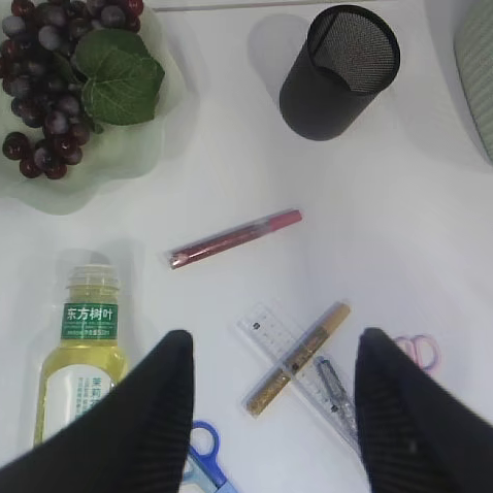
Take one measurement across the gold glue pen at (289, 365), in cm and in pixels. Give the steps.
Physical span ≈ 13.1 cm
Endpoints: (248, 411), (345, 304)
Span in the image = √((345 − 248)² + (411 − 304)²) = 144 px
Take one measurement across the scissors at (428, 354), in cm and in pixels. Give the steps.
Physical span ≈ 3.7 cm
Endpoints: (411, 337), (438, 364)
Span in the image = √((438 − 411)² + (364 − 337)²) = 38 px
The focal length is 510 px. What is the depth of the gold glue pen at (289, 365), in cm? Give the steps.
Depth = focal length × physical span / span in the image = 510 × 13.1 / 144 = 46.4 cm
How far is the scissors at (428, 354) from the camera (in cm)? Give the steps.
Depth = focal length × physical span / span in the image = 510 × 3.7 / 38 = 49.7 cm
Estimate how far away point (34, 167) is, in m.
0.42
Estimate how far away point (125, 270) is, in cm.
44.8
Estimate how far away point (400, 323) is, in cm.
49.7
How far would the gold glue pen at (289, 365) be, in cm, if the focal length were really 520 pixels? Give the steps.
Depth = focal length × physical span / span in the image = 520 × 13.1 / 144 = 47.3 cm
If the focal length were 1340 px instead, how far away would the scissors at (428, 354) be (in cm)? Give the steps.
Depth = focal length × physical span / span in the image = 1340 × 3.7 / 38 = 130.5 cm
